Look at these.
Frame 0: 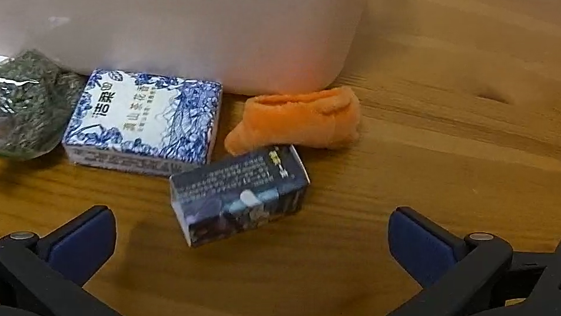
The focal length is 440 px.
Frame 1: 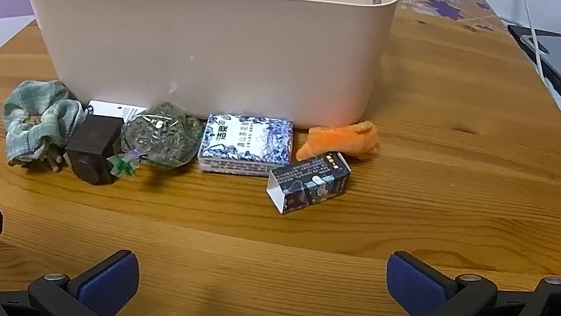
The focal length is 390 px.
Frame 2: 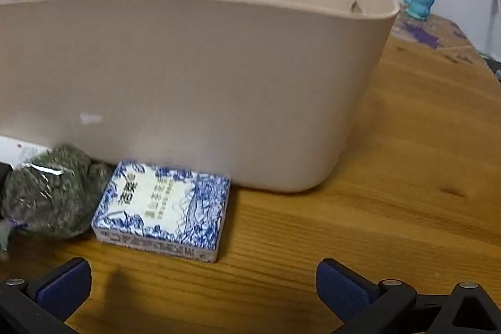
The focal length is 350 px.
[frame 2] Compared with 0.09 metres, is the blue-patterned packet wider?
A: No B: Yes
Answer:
A
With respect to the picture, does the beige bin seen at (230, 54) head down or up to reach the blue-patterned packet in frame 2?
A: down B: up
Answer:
A
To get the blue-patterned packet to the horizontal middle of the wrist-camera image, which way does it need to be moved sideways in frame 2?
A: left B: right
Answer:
B
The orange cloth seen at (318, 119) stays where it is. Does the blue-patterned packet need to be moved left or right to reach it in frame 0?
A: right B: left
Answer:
A
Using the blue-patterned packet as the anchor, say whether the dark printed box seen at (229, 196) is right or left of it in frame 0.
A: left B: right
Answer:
B
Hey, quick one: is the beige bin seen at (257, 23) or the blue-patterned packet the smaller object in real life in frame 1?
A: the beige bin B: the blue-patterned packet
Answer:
B
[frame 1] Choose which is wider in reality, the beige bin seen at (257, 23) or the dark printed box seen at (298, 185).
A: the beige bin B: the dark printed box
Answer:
A
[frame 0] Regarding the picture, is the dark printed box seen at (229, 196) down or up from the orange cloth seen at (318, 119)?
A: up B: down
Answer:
B
